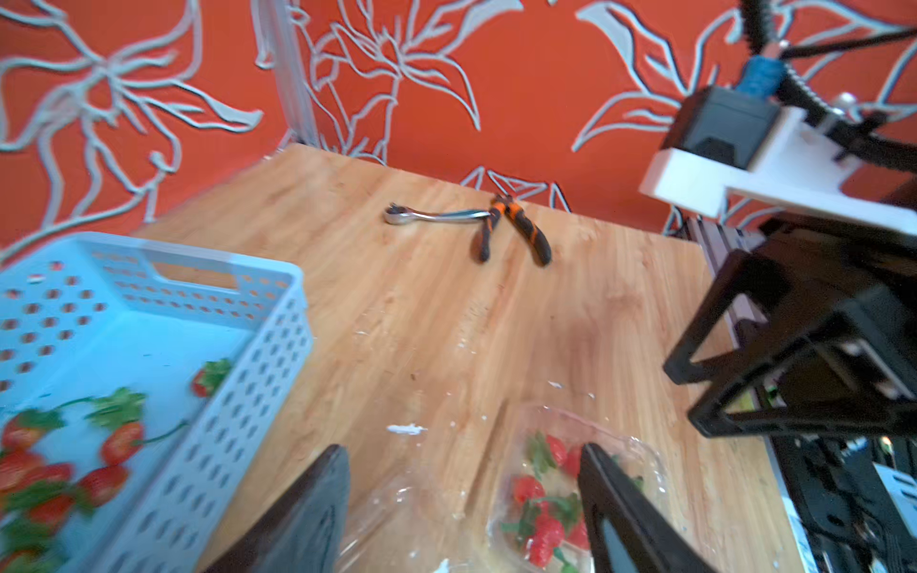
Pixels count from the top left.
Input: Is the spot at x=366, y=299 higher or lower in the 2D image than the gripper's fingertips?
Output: Higher.
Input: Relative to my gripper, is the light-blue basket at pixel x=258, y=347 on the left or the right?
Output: Left.
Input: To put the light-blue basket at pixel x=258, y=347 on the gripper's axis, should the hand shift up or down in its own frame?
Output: Down.
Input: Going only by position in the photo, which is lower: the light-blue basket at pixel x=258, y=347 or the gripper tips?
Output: The gripper tips.
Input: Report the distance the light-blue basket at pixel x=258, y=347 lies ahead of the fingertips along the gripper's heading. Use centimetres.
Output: 10.7 centimetres.
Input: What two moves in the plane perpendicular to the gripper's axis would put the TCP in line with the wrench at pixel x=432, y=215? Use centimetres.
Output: Left by 4.3 centimetres, down by 4.5 centimetres.
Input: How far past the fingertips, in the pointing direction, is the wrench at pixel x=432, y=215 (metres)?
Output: 0.385 metres.
